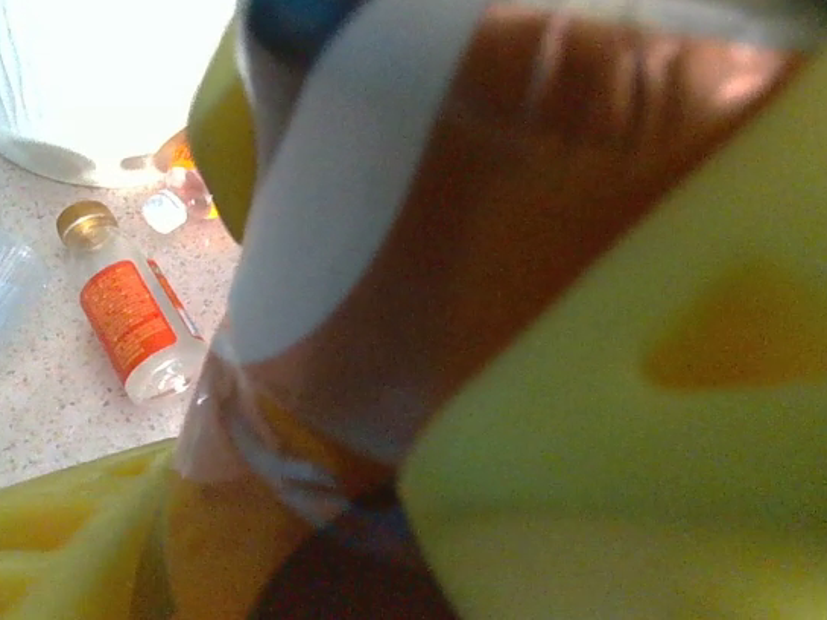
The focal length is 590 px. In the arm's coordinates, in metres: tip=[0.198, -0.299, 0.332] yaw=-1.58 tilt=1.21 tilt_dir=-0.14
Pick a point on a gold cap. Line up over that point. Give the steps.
Gold cap: pixel (87, 213)
Where the gripper would land: below the picture
Error right in the picture ≈ -0.133 m
Error up in the picture ≈ 0.270 m
Picture right, in the arm's axes = (cos(yaw), sin(yaw)) = (cos(-1.58), sin(-1.58)) = (-0.009, -1.000)
Picture up, in the arm's axes = (-sin(yaw), cos(yaw)) = (1.000, -0.009)
Move = error right × picture right + error up × picture up = -0.133 × (-0.009, -1.000) + 0.270 × (1.000, -0.009) = (0.271, 0.131) m
Goal = tip + move = (0.198, -0.299) + (0.271, 0.131) = (0.469, -0.168) m
Length of the move = √(0.271² + 0.131²) = 0.301 m
Lined up to begin with (within 0.02 m)? 0.301 ≥ 0.02, so no
